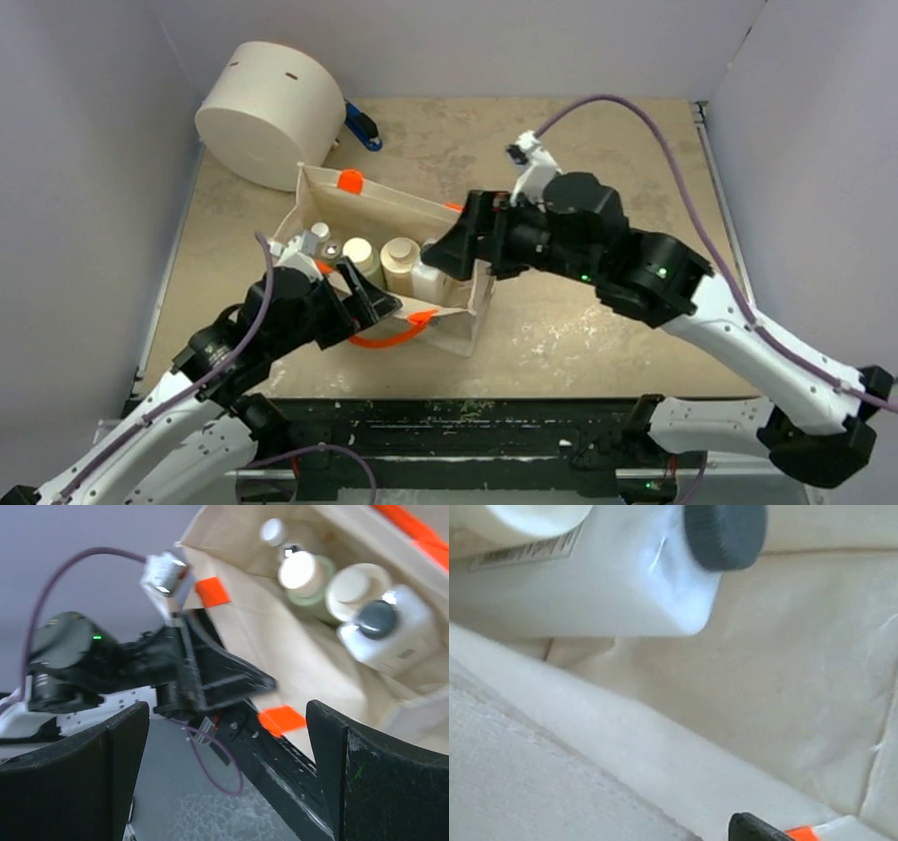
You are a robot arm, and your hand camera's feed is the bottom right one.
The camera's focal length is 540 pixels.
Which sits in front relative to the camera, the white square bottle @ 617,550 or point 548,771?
point 548,771
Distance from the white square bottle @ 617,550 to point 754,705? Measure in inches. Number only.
4.5
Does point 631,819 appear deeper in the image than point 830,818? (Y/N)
N
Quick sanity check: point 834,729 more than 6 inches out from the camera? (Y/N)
Y
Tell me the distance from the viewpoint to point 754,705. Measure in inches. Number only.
10.5
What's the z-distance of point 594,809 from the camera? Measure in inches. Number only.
3.8
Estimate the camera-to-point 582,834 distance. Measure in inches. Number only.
3.7
